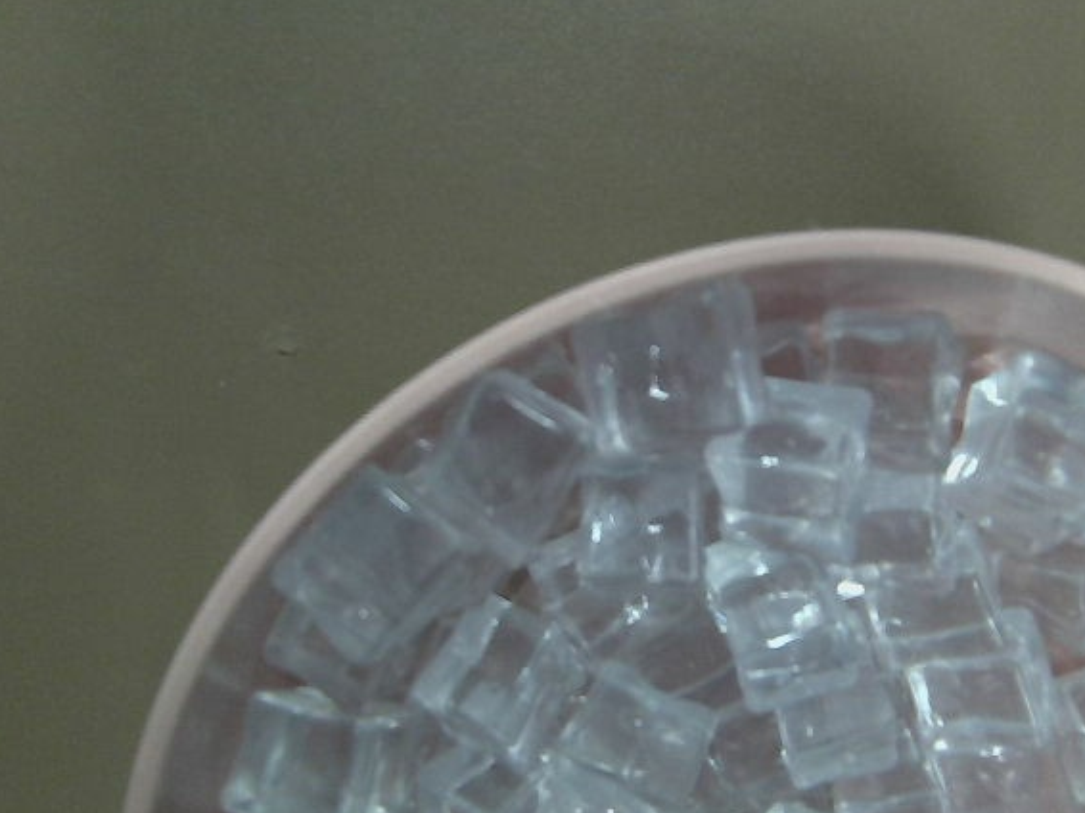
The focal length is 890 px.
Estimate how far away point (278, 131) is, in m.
0.19
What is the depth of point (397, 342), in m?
0.20
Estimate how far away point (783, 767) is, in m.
0.17
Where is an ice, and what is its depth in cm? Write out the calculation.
Pixel: (324, 775)
Edge pixels: (239, 752), (413, 789)
Apparent size = √((413 - 239)² + (789 - 752)²) = 178 px
Physical size ≈ 3.1 cm
Distance = focal length · physical size / apparent size = 890 · 3.1 / 178 = 15.5 cm
